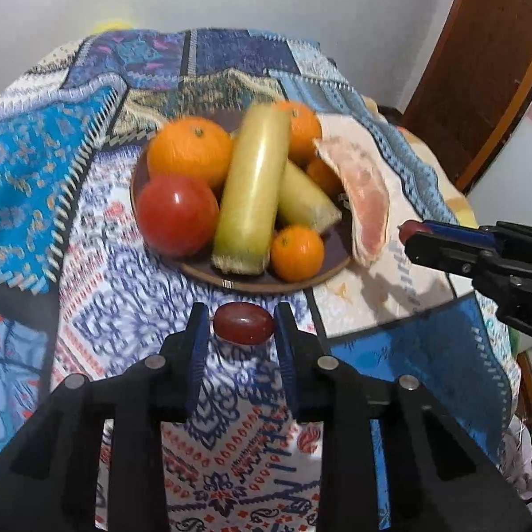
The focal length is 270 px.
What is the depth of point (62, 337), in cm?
13.3
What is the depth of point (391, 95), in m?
1.700
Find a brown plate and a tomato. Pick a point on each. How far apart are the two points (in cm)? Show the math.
Brown plate: pixel (336, 241), depth: about 19.8 cm
Tomato: pixel (176, 209), depth: about 13.9 cm
Difference in the image plane: about 10.6 cm
Depth difference = 19.8 - 13.9 = 5.9 cm
Straight-line distance = sqrt(difference in the image plane^2 + depth difference^2) = sqrt(10.6^2 + 5.9^2) = 12.1 cm
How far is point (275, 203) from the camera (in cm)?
16.6
